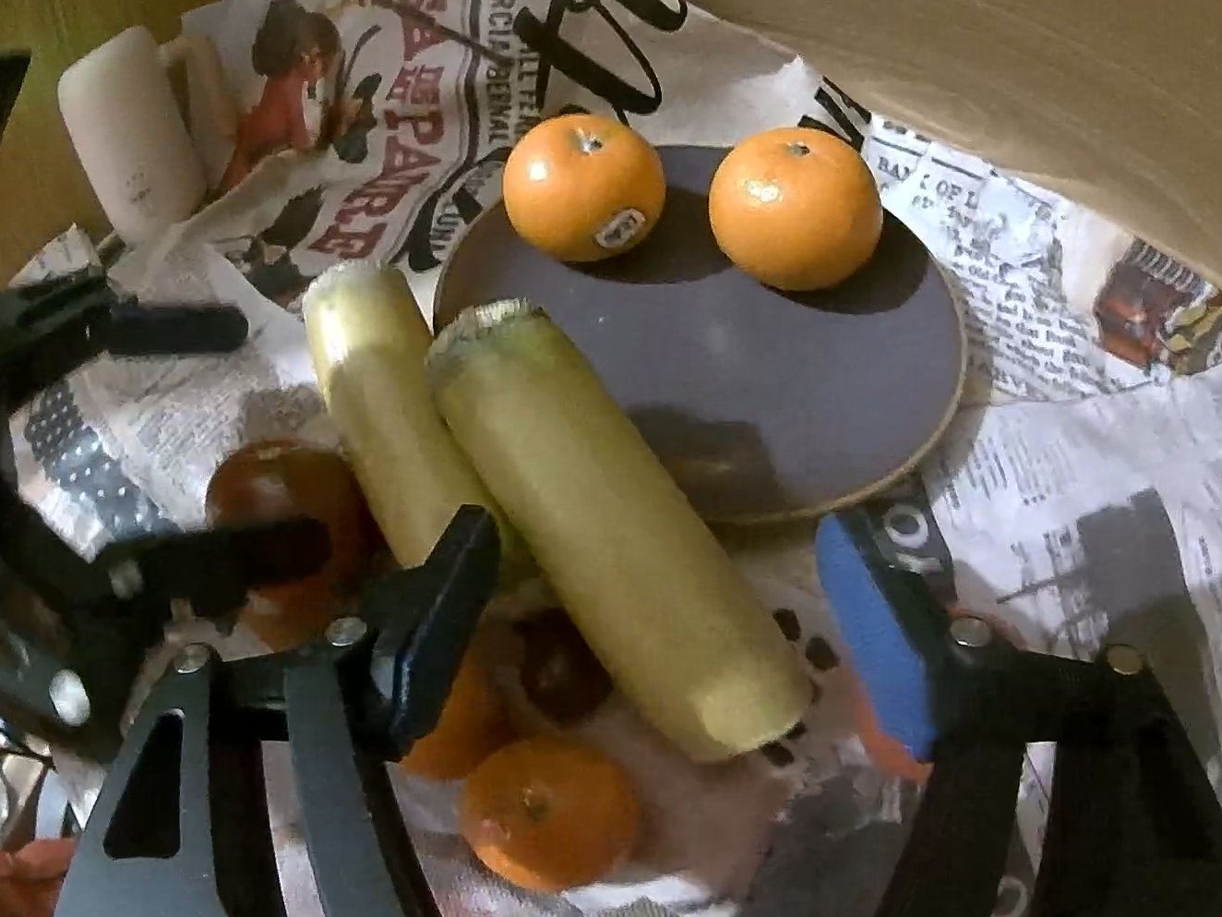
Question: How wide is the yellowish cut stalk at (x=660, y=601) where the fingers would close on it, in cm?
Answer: 3.3cm

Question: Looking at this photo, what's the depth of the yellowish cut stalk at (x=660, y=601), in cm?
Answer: 10.6cm

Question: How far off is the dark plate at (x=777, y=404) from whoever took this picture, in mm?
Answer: 184mm

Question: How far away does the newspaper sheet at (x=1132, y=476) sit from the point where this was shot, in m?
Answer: 0.168m

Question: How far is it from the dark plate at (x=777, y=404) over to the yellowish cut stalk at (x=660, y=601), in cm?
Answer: 9.4cm

